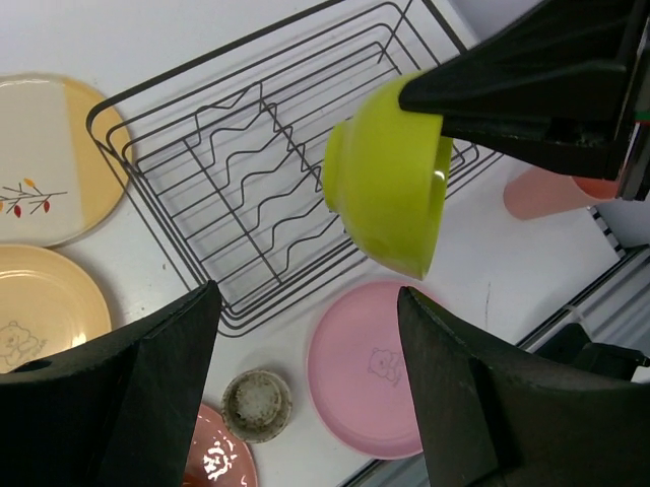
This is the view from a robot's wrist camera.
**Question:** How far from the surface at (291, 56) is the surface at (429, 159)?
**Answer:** 44.0 cm

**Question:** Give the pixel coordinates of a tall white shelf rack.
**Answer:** No tall white shelf rack in view

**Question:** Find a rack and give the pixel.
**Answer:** (153, 218)

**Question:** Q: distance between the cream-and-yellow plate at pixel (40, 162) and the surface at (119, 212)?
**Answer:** 10.1 cm

